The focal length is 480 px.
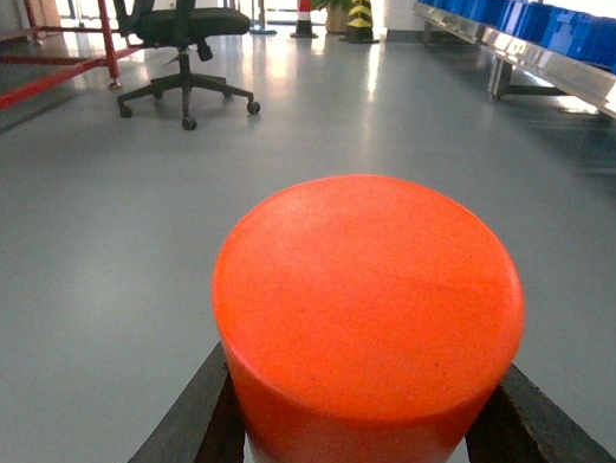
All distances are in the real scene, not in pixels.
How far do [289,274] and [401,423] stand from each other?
0.081 ft

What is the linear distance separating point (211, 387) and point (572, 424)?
2.14 inches

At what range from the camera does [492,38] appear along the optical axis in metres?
2.36

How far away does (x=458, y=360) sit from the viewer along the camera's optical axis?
2.43 inches

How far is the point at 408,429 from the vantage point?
60 millimetres

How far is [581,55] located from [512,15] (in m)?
0.65

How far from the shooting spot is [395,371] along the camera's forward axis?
61 millimetres

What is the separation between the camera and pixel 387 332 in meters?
0.06

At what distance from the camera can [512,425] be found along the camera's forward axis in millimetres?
71

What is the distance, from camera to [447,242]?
71mm

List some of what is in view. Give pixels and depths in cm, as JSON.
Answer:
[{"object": "capacitor", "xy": [369, 319], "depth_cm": 6.4}]

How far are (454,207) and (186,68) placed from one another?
2.41 meters

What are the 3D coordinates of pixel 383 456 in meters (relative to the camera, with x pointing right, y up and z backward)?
(0.010, -0.031, -0.065)

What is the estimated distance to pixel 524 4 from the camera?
207.6 centimetres

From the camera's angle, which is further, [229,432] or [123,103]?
[123,103]

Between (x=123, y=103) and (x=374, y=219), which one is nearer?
(x=374, y=219)

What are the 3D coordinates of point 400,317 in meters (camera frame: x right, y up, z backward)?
(0.012, -0.012, -0.064)
